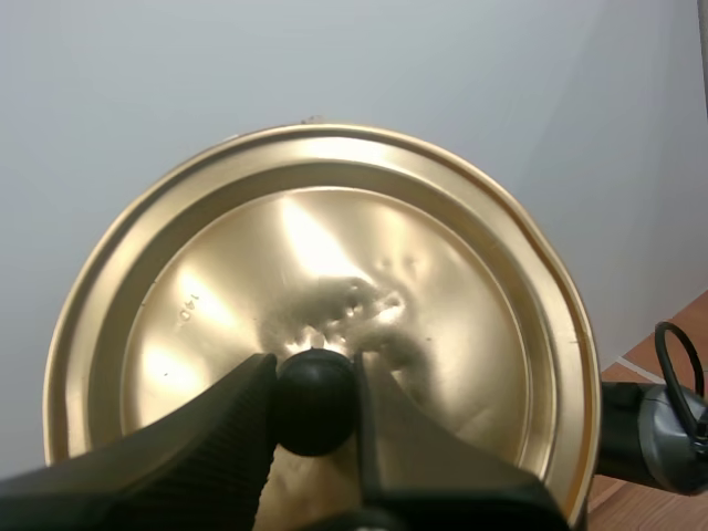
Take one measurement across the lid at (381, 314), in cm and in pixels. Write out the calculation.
True span: about 16.2 cm
Edge pixels: (77, 279), (590, 339)
Span in pixels = sqrt((590 - 77)^2 + (339 - 279)^2) = 516 px
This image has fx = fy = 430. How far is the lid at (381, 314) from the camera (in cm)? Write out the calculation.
Distance = focal length * true span / span in pixels = 430 * 16.2 / 516 = 13.5 cm
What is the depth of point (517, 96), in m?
0.496
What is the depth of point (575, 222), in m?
0.590
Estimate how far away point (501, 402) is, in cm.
14.0
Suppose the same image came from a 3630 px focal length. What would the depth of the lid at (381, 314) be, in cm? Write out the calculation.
Distance = focal length * true span / span in pixels = 3630 * 16.2 / 516 = 114.0 cm
